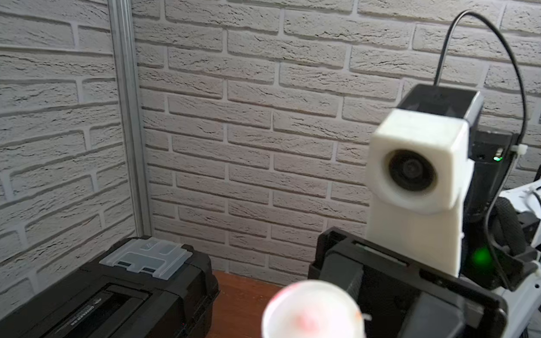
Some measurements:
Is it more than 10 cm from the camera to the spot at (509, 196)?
yes

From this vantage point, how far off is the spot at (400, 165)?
12.0 cm

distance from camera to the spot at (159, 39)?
69.4 cm

